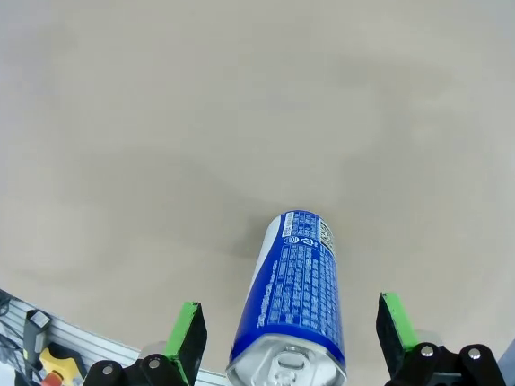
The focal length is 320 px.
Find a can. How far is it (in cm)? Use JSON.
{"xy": [287, 361], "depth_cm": 12.3}
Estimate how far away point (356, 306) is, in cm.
27.0
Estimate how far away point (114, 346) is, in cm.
50.3
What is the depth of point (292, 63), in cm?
20.8
